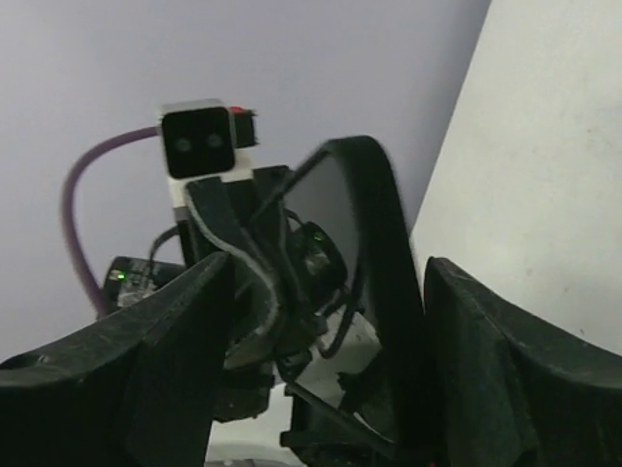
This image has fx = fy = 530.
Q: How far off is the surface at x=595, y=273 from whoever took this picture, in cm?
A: I'd estimate 38.2 centimetres.
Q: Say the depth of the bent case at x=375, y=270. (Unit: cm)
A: Approximately 11.4 centimetres.
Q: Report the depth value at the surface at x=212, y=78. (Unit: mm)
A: 697 millimetres, roughly.
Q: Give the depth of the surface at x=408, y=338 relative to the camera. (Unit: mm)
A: 115 millimetres.
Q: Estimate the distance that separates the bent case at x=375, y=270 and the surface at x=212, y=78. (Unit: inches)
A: I get 25.1 inches.
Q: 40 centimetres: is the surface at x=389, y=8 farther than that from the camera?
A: Yes
